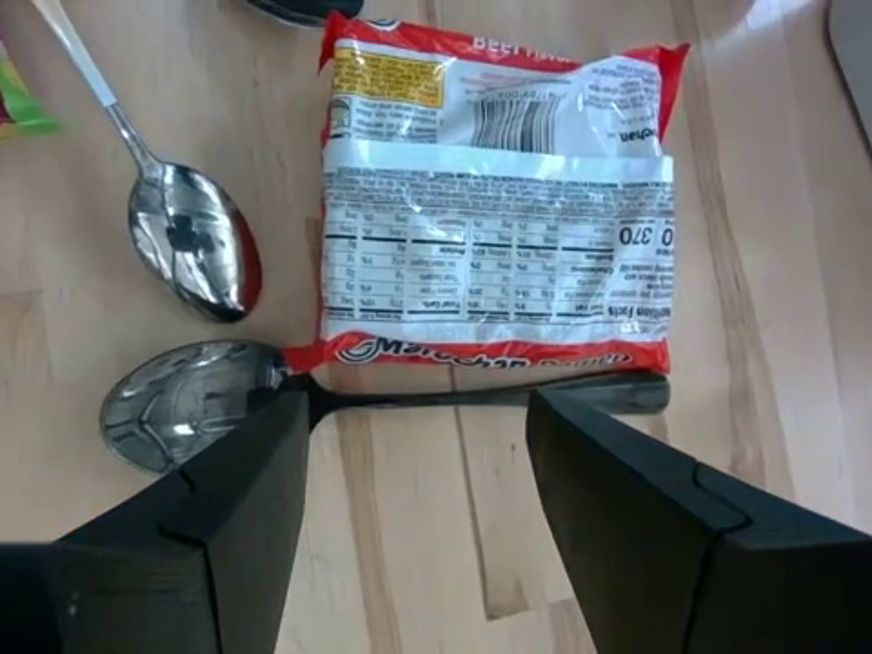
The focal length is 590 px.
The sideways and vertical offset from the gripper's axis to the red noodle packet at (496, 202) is 1.1 in to the right and 1.0 in up.
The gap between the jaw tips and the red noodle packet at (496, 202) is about 4.0 in.
